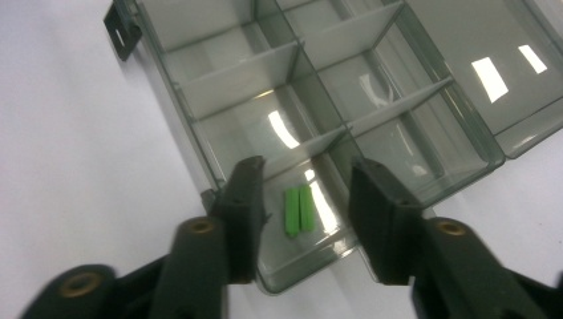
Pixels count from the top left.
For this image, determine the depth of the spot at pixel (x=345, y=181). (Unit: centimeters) 16.1 cm
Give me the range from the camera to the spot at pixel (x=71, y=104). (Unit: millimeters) 160 mm
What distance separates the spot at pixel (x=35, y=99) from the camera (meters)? 0.158 m
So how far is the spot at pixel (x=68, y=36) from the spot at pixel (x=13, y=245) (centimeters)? 11.8 cm
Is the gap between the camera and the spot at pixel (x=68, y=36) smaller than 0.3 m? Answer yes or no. Yes
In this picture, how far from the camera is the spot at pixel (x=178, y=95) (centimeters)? 12.5 cm
